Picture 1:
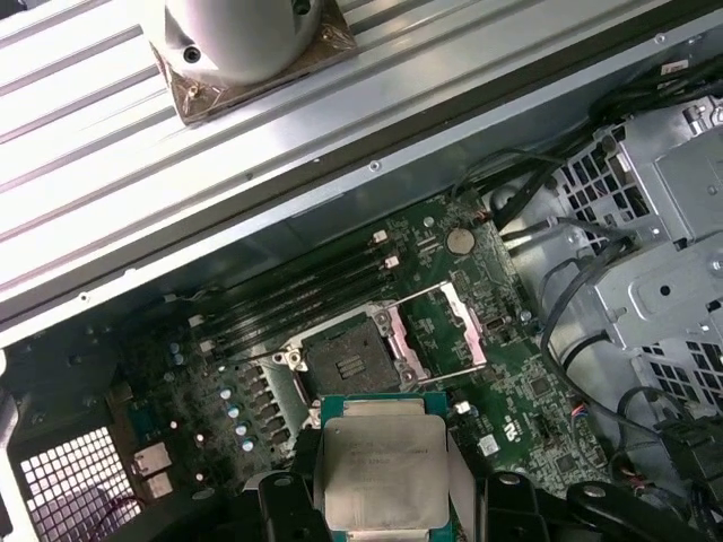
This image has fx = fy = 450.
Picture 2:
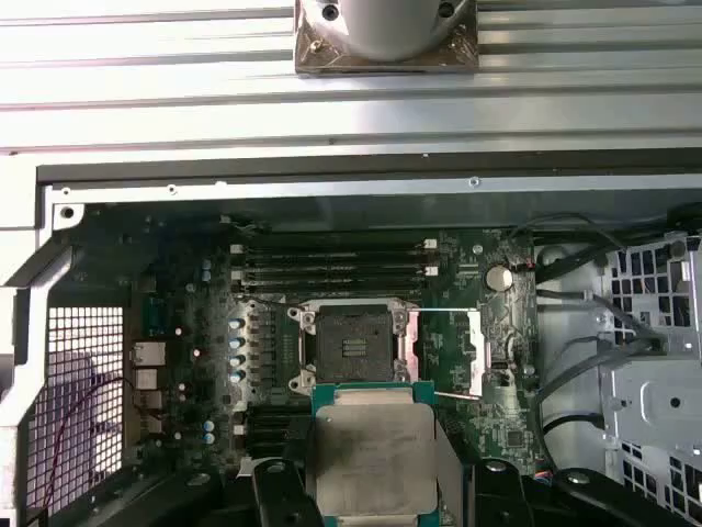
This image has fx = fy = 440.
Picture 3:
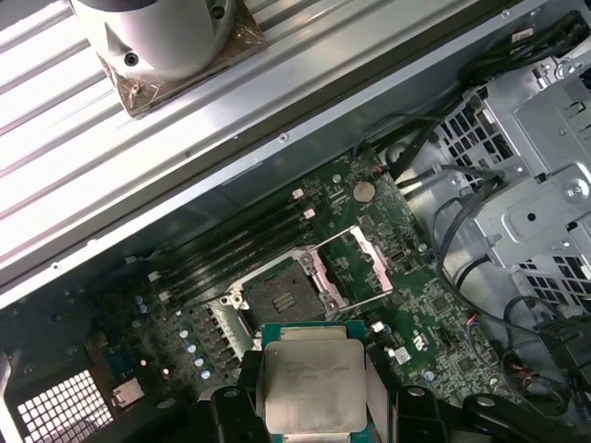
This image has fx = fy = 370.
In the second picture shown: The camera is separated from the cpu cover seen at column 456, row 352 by 33.7 cm.
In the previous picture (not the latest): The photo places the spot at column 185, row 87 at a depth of 38.5 cm.
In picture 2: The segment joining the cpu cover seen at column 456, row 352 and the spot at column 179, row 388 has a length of 21.6 cm.
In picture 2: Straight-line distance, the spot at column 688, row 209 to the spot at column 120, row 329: 39.0 cm.
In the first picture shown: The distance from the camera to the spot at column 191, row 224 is 19.4 cm.
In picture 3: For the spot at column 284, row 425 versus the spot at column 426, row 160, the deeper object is the spot at column 426, row 160.
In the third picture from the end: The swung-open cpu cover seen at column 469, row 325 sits 33.1 cm from the camera.
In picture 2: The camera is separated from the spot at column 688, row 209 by 27.9 cm.
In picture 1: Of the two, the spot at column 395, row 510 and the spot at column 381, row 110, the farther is the spot at column 381, row 110.
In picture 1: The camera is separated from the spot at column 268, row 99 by 37.7 cm.
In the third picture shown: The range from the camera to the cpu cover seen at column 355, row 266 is 33.5 cm.
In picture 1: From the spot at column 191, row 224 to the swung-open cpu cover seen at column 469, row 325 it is 21.4 cm.
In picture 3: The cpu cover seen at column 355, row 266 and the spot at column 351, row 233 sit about 3.0 cm from each other.
